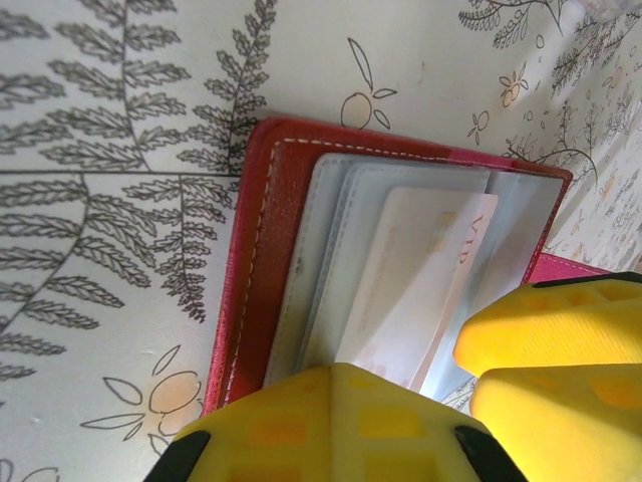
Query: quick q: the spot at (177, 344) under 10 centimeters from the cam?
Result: yes
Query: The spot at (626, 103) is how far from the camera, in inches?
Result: 7.8 inches
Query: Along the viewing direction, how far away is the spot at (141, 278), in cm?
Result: 6.3 centimeters
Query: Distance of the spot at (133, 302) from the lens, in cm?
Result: 6.4 centimeters
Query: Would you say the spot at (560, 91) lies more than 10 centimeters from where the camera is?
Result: yes
